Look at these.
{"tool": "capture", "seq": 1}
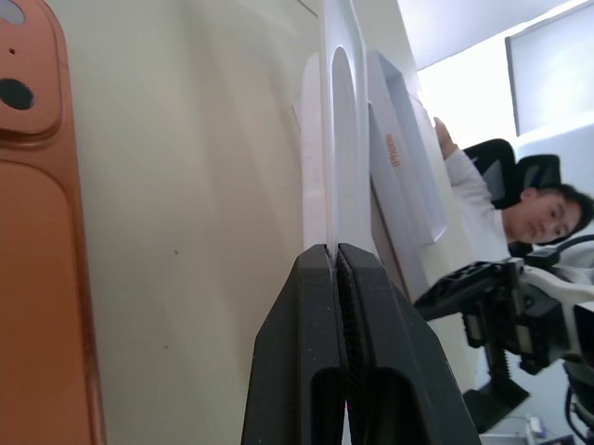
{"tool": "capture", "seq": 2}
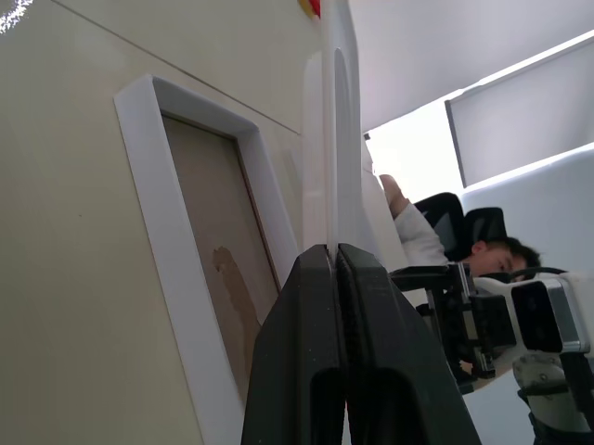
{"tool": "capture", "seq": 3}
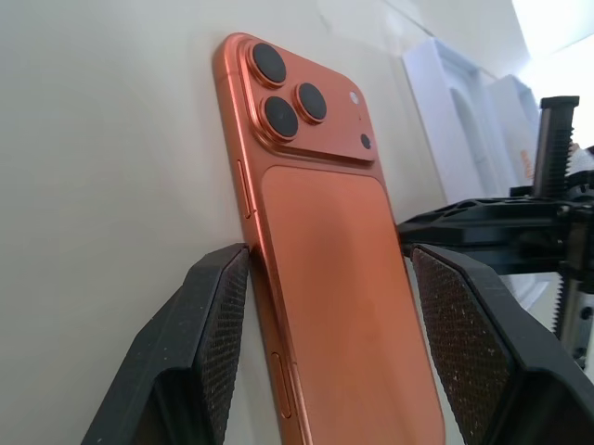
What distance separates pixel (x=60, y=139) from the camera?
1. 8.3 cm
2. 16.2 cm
1.
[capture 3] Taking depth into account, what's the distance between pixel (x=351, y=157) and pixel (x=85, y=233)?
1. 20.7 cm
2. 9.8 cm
2.
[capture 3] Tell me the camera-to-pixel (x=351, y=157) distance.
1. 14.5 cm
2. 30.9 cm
1.
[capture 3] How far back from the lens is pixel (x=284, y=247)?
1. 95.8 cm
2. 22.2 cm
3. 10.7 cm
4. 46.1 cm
3.
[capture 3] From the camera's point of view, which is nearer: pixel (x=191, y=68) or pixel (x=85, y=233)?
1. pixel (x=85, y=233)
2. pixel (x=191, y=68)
1.
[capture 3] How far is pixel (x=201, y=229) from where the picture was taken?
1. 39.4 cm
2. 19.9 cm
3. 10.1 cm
3.
